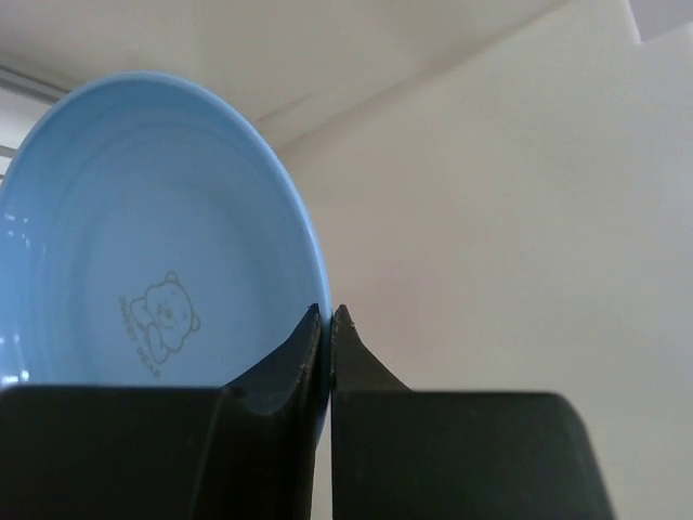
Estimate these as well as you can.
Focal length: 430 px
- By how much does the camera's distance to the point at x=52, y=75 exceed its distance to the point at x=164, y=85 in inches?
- 10.9 inches
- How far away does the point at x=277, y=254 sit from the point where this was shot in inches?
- 6.6 inches
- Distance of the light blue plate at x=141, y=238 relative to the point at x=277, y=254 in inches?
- 3.0 inches
